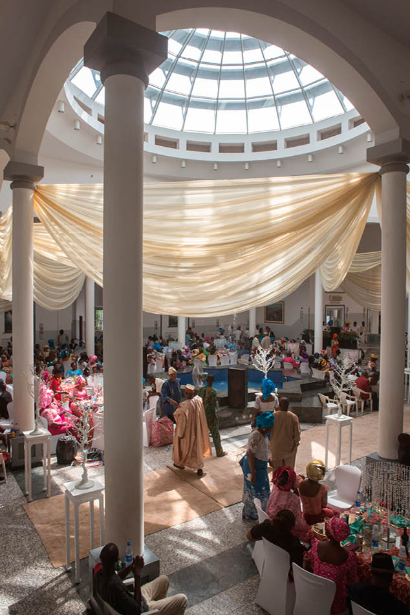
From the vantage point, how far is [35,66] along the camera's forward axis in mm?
4625

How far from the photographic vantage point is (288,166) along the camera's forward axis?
578 inches

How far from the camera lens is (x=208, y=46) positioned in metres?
12.0

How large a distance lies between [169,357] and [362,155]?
8.62 m

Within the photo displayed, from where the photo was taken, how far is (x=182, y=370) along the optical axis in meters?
13.2

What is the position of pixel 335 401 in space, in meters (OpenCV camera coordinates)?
(2.43, 1.75, 8.08)

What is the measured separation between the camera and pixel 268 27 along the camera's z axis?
12.7 feet

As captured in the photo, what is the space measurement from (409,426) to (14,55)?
29.6ft

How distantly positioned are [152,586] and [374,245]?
19.5 meters

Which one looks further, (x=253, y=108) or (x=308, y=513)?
(x=253, y=108)

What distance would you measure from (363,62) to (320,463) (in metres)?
3.85

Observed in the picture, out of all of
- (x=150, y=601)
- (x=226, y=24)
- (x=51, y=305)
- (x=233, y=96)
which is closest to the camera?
(x=150, y=601)

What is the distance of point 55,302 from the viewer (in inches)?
456

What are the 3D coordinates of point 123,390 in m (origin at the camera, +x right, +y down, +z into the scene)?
(-0.60, 0.61, 3.17)

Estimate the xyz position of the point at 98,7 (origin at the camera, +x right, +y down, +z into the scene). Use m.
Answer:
(-0.82, -2.31, 3.34)

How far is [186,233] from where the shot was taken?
441 centimetres

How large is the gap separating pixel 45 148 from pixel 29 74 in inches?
259

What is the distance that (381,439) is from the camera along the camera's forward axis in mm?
4844

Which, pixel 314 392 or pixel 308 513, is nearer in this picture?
pixel 308 513

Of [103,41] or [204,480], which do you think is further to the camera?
[204,480]

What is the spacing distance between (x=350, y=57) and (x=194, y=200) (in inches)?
79.0

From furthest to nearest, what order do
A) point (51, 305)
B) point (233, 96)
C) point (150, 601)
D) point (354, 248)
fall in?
point (233, 96), point (51, 305), point (354, 248), point (150, 601)

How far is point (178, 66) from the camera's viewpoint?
12406 millimetres
